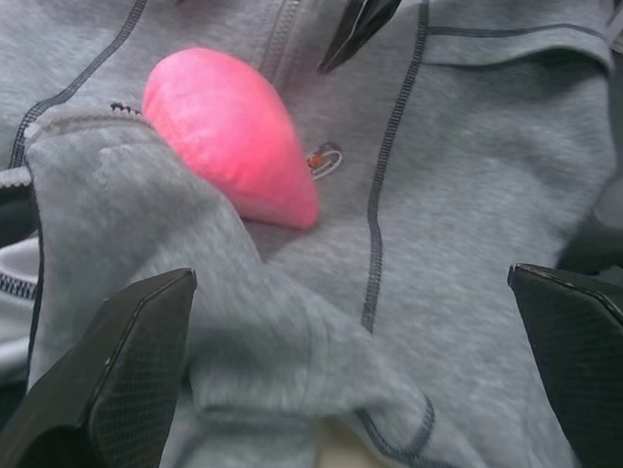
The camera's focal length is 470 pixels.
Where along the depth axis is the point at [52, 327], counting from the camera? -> 11.7 centimetres
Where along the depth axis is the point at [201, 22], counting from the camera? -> 24.8 centimetres
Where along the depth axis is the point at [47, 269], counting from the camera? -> 10.9 centimetres
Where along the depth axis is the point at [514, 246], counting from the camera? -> 21.6 centimetres
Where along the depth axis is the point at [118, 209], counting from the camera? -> 11.4 centimetres
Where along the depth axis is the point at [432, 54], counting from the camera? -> 24.7 centimetres
